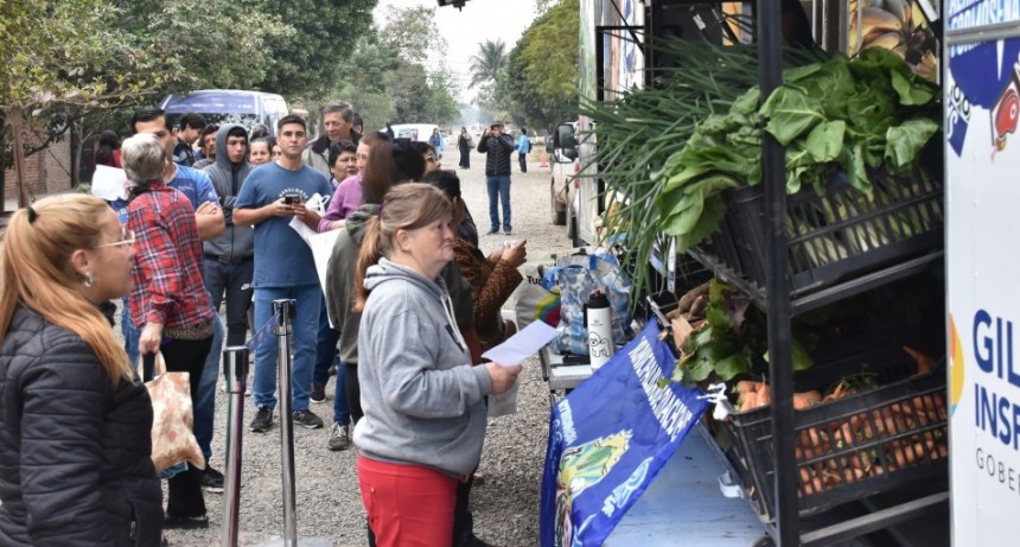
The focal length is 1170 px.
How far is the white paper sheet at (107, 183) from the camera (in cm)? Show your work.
Opposite edges: (91, 182), (129, 182)
Real size ≈ 24.0 cm
Size in pixels = 129 - 91 = 38 px
Distance from the camera = focal length · real size / size in pixels = 1170 · 24.0 / 38 = 738.9 cm
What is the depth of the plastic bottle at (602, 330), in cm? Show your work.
Opposite edges: (595, 290), (602, 365)
Real size ≈ 31.5 cm
Size in pixels = √((602 - 595)² + (365 - 290)²) = 75 px
Distance from the camera = focal length · real size / size in pixels = 1170 · 31.5 / 75 = 491.4 cm
